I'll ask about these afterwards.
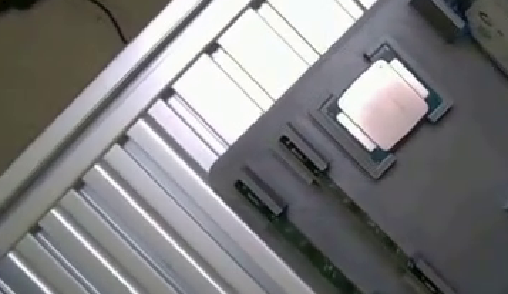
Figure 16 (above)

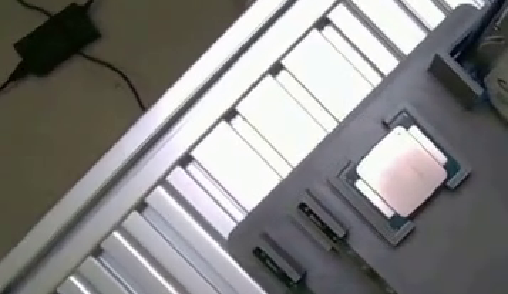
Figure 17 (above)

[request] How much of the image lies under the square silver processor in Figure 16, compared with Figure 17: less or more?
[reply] More.
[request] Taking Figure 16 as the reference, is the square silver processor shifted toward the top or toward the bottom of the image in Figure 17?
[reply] Toward the bottom.
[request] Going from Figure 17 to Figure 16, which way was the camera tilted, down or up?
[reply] Down.
